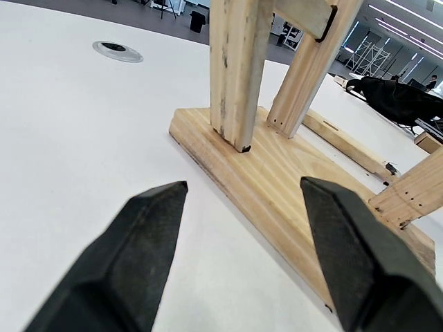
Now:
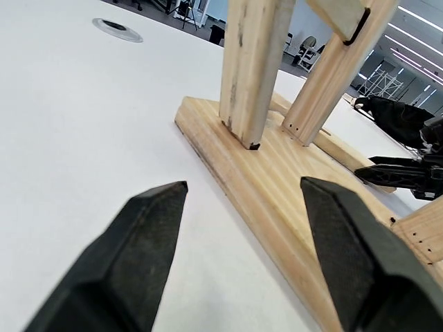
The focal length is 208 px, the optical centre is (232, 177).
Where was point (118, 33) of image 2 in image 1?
[119, 56]
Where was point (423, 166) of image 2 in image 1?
moved
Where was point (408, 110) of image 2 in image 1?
[398, 88]
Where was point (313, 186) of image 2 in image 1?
on the gripper
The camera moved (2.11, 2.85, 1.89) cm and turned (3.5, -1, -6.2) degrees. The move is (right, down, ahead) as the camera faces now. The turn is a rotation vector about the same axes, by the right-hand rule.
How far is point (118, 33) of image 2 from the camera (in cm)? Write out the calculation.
Same point in image 1: (119, 56)
Lens distortion: small
Without the rotation = (119, 56) rotated by (-3.5, 1, 6.2) degrees = (140, 63)
Parallax in y = 63 - 33 = 30 px
Pixels from centre = 63 - 177 = -114 px
Depth = (focal length * move down - pixels from centre * move ahead) / parallax = (208 * 2.85 - (-114) * 1.89) / 30 = (592.8 - (-215.46)) / 30 = 808.26 / 30 = 26.9 cm
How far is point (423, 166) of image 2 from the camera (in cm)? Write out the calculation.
Same point in image 1: it moved, so can't triangulate
Depth by eye ≈ 27.0 cm
